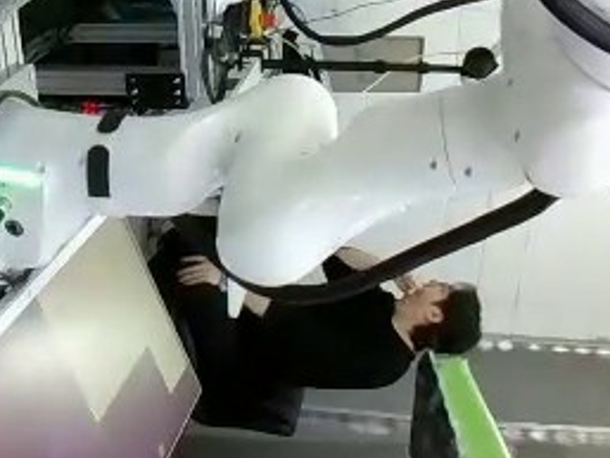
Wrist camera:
Prompt: Hey, which is nearer the camera, the spot at pixel <160, 347> or the spot at pixel <345, 15>?
A: the spot at pixel <160, 347> B: the spot at pixel <345, 15>
Response: A

Prompt: Of the spot at pixel <499, 297> and the spot at pixel <278, 238>, which has the smaller depth?
A: the spot at pixel <499, 297> B: the spot at pixel <278, 238>
Response: B

Prompt: How far does the camera sit from the spot at pixel <435, 41>?
A: 2.8 m B: 12.5 m C: 26.5 m D: 5.9 m
Response: A

Prompt: Say which is nearer to the lens: the spot at pixel <91, 88> or the spot at pixel <364, 440>.
A: the spot at pixel <364, 440> B: the spot at pixel <91, 88>
Response: B

